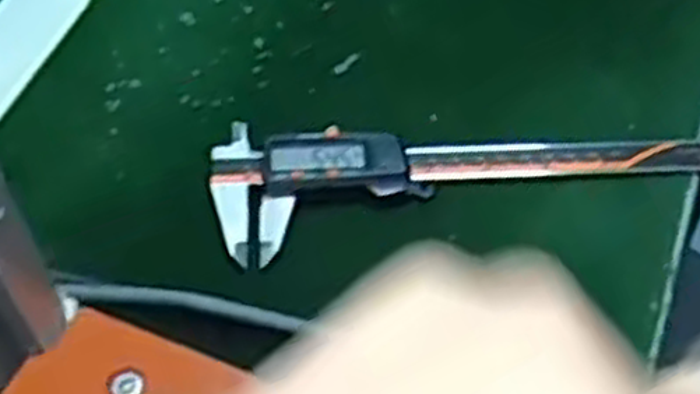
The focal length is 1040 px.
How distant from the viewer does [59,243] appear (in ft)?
1.418

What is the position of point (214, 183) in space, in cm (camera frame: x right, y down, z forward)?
(-5.7, -0.6, 44.2)

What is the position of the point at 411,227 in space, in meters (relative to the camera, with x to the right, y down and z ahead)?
(0.025, 0.012, 0.428)

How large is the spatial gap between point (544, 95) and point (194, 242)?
0.566 feet

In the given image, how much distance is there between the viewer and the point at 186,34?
50.3cm

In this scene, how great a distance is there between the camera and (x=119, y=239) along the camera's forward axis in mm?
434

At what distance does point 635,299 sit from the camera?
1.351ft

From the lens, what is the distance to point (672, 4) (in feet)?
1.667

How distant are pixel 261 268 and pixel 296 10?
150 millimetres

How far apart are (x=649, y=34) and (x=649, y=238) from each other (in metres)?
0.124

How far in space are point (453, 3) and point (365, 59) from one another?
2.31 inches

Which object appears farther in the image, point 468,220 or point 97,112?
point 97,112

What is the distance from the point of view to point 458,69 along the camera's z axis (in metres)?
0.489

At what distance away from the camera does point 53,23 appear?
50.7 centimetres

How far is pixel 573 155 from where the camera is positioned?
446 millimetres

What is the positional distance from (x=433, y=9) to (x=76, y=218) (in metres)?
0.198

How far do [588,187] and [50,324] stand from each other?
238mm

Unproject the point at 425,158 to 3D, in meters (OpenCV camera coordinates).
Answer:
(0.033, -0.017, 0.448)

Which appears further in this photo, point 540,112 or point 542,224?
point 540,112

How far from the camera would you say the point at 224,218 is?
43.2cm
